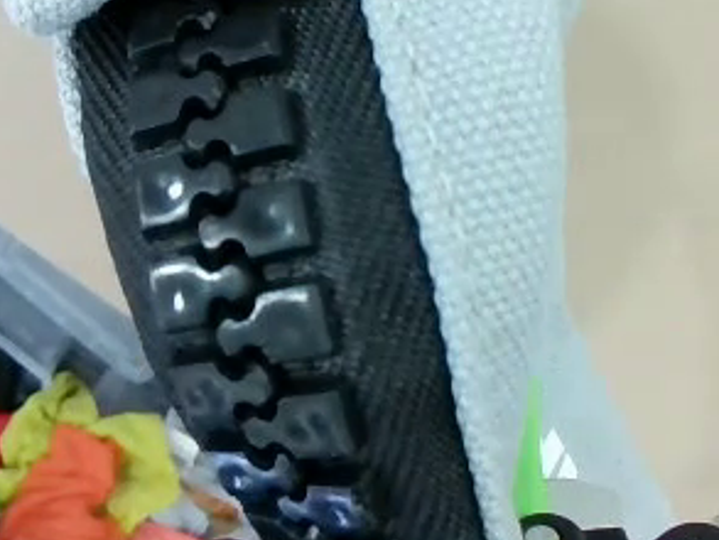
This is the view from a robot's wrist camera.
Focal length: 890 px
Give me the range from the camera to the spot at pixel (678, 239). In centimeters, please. 38.4 centimeters
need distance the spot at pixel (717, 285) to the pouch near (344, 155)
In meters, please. 0.368 meters
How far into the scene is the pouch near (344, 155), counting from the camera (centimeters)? 6.6 centimeters
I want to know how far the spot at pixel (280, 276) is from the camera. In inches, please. 2.6 inches
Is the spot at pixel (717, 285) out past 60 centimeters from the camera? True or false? false
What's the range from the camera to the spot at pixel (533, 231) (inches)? 3.1 inches
